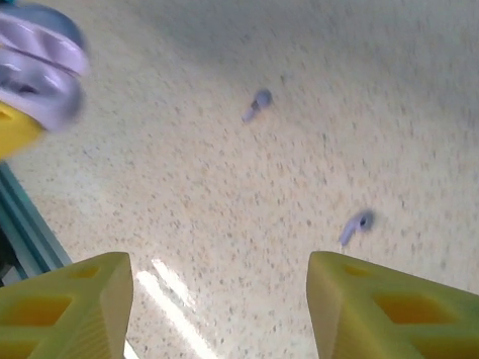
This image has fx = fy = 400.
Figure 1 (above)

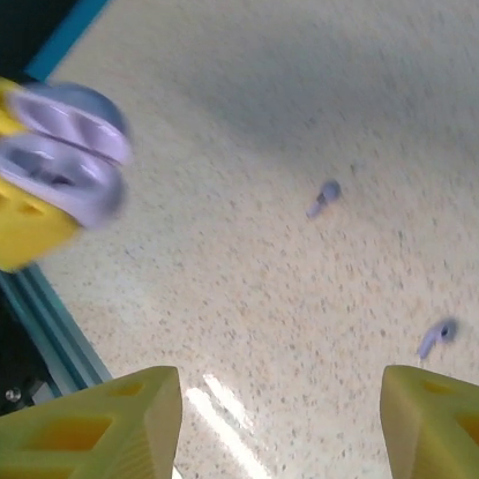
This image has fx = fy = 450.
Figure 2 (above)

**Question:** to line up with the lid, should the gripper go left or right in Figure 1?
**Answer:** Left.

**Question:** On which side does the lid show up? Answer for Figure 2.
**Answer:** Left.

